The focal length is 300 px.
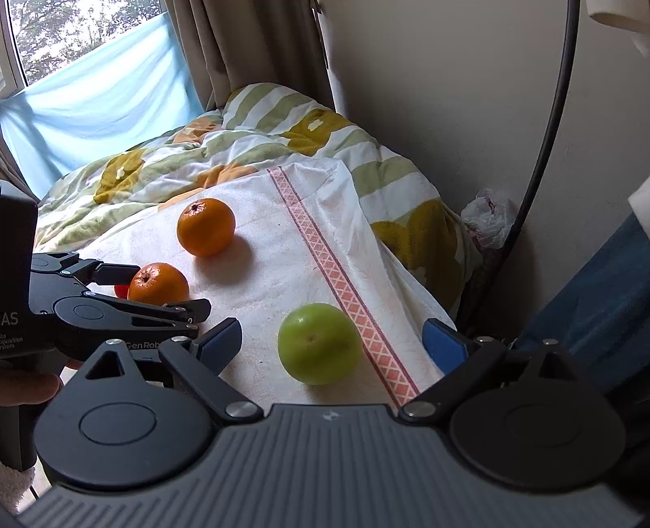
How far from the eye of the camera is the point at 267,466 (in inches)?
1.61

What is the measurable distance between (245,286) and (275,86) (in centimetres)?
98.8

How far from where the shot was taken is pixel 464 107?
2.113ft

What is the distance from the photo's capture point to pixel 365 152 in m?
0.644

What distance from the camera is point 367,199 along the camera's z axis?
0.580 meters

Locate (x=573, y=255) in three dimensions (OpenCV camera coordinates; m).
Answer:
(0.525, 0.011, 0.495)

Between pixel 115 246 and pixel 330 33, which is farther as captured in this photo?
pixel 330 33

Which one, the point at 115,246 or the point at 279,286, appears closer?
the point at 279,286

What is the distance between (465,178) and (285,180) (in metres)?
0.608

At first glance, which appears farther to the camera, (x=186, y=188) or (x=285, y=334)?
(x=186, y=188)

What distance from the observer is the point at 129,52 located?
0.983 metres

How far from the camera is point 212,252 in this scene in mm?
280

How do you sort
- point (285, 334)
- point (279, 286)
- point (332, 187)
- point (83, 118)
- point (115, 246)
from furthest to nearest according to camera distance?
1. point (83, 118)
2. point (115, 246)
3. point (332, 187)
4. point (279, 286)
5. point (285, 334)

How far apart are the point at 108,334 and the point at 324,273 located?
177 mm

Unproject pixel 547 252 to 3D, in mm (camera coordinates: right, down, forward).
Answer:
(507, 4, 568)

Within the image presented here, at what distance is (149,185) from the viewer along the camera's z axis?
0.769 m

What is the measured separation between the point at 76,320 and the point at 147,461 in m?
0.127

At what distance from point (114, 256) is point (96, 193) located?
78.5 cm

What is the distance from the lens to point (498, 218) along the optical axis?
63.1cm

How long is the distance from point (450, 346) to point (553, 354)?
4.1cm

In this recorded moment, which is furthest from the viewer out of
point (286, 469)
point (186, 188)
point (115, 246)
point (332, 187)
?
point (186, 188)

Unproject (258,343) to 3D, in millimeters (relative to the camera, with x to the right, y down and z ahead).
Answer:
(-53, 71, 218)

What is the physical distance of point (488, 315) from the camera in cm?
84.3
